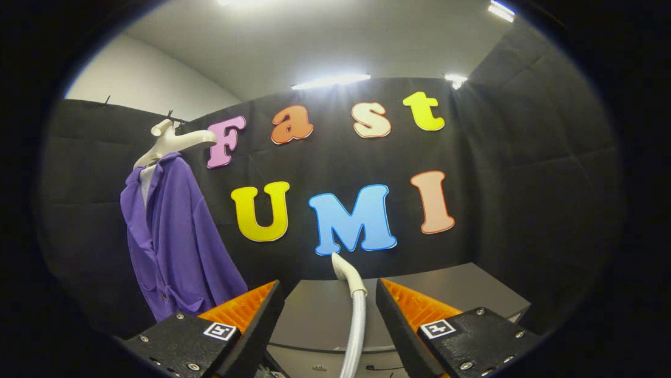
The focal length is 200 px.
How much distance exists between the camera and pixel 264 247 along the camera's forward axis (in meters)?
0.866

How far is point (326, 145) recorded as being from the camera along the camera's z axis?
910mm

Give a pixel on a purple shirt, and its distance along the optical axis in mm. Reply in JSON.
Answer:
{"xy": [177, 239], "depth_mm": 305}

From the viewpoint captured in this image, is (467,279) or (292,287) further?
(292,287)

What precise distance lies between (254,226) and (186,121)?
1.071 metres

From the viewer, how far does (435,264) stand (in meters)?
0.677

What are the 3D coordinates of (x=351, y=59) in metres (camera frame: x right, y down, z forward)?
(0.227, -1.973, 2.112)

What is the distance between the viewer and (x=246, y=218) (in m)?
0.906

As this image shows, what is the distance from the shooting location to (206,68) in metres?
1.779

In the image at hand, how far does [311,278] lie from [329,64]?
2.789m

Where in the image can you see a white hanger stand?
(170,143)

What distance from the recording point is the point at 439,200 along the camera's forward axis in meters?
0.713

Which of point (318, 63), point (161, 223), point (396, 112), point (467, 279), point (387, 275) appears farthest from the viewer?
point (318, 63)

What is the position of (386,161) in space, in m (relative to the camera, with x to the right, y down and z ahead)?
(0.213, -0.131, 0.809)

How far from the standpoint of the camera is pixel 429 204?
72.4cm

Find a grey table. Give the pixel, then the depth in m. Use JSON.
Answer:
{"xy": [456, 290], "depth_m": 0.320}

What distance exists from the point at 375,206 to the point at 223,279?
24.36 inches

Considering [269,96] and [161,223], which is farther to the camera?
[269,96]

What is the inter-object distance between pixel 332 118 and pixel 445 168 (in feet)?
1.938

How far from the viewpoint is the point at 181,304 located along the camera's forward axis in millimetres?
256
